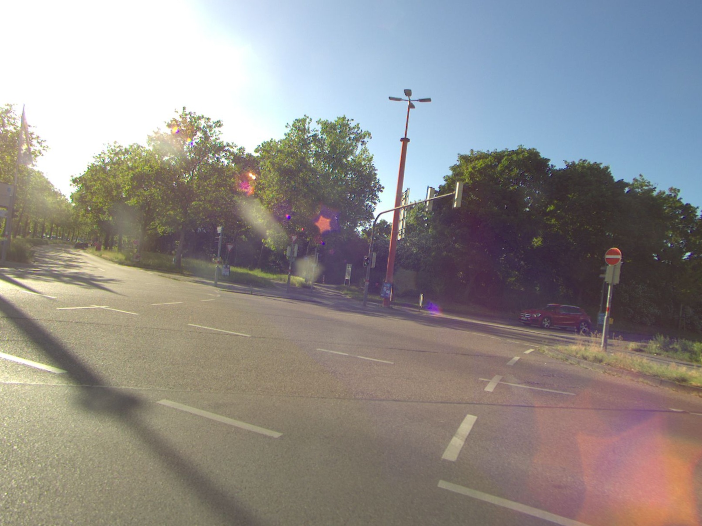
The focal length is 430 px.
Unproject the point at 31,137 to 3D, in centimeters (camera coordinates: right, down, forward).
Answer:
(-2465, -929, 3416)

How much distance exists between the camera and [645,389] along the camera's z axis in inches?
318

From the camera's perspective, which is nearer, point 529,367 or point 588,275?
point 529,367

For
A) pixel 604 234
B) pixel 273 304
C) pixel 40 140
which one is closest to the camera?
pixel 273 304

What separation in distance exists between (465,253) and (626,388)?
2723cm

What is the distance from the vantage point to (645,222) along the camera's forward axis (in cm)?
3257

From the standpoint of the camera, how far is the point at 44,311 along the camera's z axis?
27.3ft

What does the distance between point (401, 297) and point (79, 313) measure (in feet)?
95.5

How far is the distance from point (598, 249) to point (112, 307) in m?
33.1

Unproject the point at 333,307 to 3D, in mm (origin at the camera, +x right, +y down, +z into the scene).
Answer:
(-834, 2055, 20713)

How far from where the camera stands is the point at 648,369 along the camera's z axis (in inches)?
363

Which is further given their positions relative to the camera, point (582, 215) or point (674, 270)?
point (674, 270)

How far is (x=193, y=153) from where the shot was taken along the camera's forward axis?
38973 mm

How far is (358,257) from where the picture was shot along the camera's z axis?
51519 millimetres

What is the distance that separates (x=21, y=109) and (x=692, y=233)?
5755 centimetres

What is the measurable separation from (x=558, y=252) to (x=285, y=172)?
24.9 meters

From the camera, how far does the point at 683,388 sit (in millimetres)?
8375

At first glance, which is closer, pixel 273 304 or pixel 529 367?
pixel 529 367

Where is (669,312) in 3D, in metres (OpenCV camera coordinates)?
(30.46, 4.53, 40.77)

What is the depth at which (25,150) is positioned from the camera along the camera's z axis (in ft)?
99.3

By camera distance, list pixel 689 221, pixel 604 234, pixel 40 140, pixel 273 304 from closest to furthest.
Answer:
pixel 273 304
pixel 604 234
pixel 40 140
pixel 689 221

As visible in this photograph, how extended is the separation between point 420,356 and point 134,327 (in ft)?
17.7

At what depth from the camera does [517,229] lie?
31.6 metres
